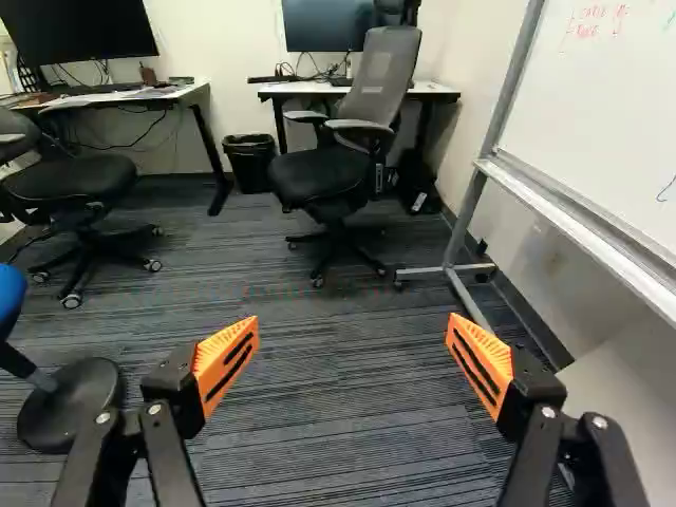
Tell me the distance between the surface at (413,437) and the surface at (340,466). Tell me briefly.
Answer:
The Euclidean distance from the surface at (413,437) to the surface at (340,466) measures 252 mm.
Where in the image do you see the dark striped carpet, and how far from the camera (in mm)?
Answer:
(339,424), 849 mm
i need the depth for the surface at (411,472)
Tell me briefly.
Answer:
The z-distance from the camera to the surface at (411,472) is 750 mm.
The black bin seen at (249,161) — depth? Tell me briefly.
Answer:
Measured from the camera, the black bin seen at (249,161) is 1989 mm away.
